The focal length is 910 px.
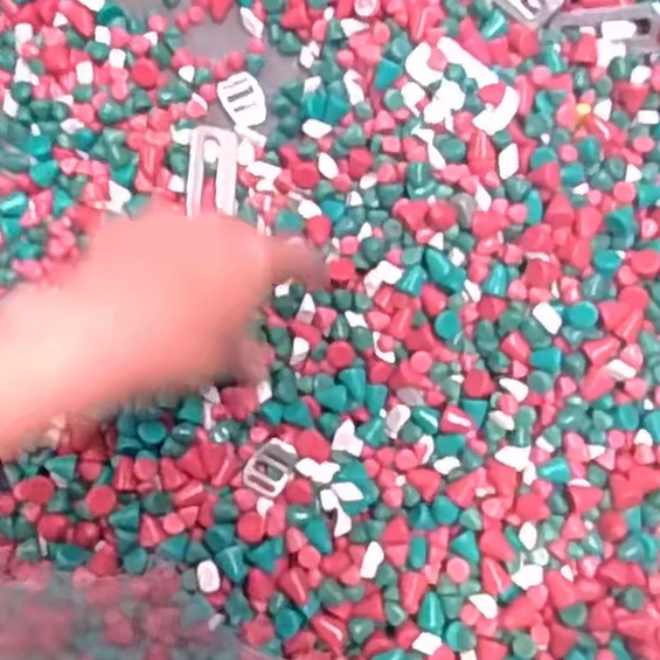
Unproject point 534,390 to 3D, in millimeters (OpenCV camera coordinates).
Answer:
(104, 31, 462)

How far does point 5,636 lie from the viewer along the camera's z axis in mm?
457

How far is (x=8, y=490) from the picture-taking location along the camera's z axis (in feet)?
1.537

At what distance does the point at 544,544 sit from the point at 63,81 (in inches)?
13.64

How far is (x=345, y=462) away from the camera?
47.5 centimetres

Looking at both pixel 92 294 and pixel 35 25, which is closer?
pixel 92 294

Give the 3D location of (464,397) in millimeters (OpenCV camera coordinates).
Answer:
(69, 35, 469)

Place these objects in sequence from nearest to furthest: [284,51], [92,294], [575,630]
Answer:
[92,294] < [575,630] < [284,51]

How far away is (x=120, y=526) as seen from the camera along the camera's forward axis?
45.9cm

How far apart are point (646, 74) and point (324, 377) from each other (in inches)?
9.08

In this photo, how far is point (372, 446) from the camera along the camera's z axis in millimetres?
475

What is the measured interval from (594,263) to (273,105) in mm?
190

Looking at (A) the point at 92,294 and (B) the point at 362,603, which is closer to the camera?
(A) the point at 92,294

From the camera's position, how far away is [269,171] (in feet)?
1.608

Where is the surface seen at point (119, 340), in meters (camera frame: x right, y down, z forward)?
(-0.070, 0.003, 0.301)

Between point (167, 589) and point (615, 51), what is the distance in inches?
14.20

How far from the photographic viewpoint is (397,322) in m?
0.470

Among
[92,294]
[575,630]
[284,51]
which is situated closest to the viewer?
[92,294]

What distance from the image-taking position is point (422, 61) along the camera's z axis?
46.2cm

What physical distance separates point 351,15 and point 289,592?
11.75 inches

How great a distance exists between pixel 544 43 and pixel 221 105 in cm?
17.8

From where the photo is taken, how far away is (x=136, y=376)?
30.6 centimetres
